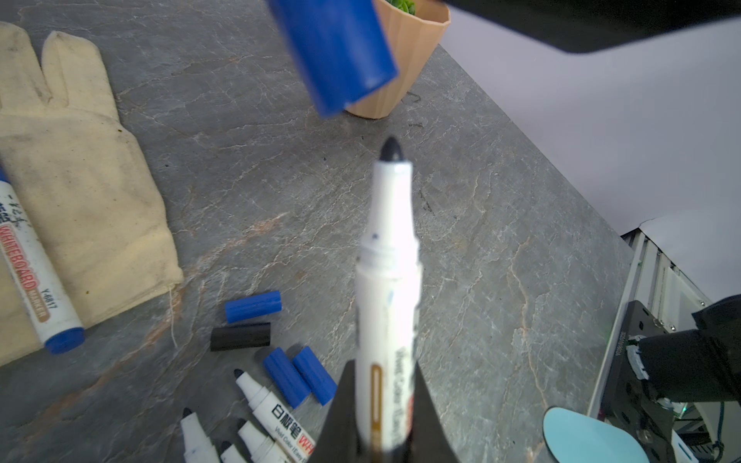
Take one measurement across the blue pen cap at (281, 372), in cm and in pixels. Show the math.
True span ≈ 3.4 cm
Opposite edges: (269, 354), (302, 401)
Span in pixels = √((302 − 269)² + (401 − 354)²) = 57 px
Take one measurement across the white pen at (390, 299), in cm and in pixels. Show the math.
True span ≈ 1.2 cm
Opposite edges: (355, 298), (418, 300)
Span in pixels = √((418 − 355)² + (300 − 298)²) = 63 px
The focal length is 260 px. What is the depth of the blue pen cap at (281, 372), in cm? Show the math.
Depth = focal length × true span / span in pixels = 260 × 3.4 / 57 = 15.5 cm
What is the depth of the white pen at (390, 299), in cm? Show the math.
Depth = focal length × true span / span in pixels = 260 × 1.2 / 63 = 5.0 cm
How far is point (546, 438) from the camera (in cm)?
22.0
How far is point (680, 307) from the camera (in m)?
0.42
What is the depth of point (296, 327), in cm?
18.9
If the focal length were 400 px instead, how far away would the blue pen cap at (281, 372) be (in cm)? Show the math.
Depth = focal length × true span / span in pixels = 400 × 3.4 / 57 = 23.9 cm
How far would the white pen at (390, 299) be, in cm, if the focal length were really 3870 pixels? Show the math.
Depth = focal length × true span / span in pixels = 3870 × 1.2 / 63 = 73.7 cm
